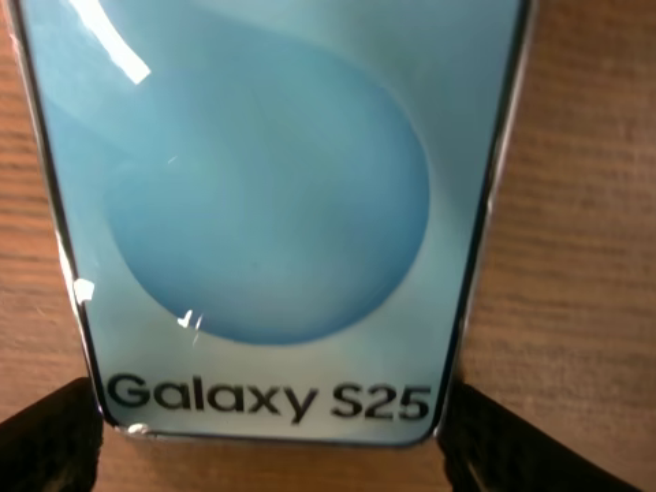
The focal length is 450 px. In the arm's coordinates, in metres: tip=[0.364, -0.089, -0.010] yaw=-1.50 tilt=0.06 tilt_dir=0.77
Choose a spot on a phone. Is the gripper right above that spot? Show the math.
Phone: pixel (272, 131)
Spot straight below the gripper: (273, 404)
Gap right in the image ~ 0.000 m
Gap up in the image ~ 0.058 m
Image right, in the arm's axes = (cos(yaw), sin(yaw)) = (cos(-1.50), sin(-1.50)) = (0.071, -0.997)
Image up, in the arm's axes = (-sin(yaw), cos(yaw)) = (0.997, 0.071)
Move = gap right * image right + gap up * image up = 0.000 * (0.071, -0.997) + 0.058 * (0.997, 0.071) = (0.058, 0.004) m
Target = tip + move = (0.364, -0.089) + (0.058, 0.004) = (0.422, -0.085) m
Length of the move = sqrt(0.058**2 + 0.004**2) = 0.058 m
Lined up (within 0.02 m)? 0.058 >= 0.02, so no
